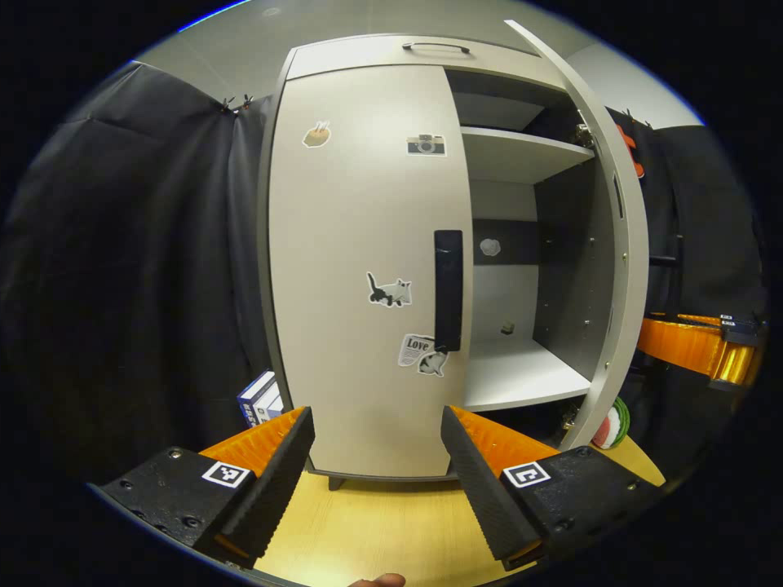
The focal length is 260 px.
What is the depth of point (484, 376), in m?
0.434
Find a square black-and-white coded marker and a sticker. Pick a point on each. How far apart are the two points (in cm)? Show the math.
Square black-and-white coded marker: pixel (236, 474), depth ≈ 5.9 cm
Sticker: pixel (391, 294), depth ≈ 31.0 cm
Offset across the image ≈ 9.6 cm
Depth offset = 31.0 − 5.9 = 25.1 cm
Total distance = √(offset across the image² + depth offset²) = √(9.6² + 25.1²) = 26.9 cm
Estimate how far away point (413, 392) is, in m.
0.336
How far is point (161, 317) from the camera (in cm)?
48.7
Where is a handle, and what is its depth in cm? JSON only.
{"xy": [446, 237], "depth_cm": 25.4}
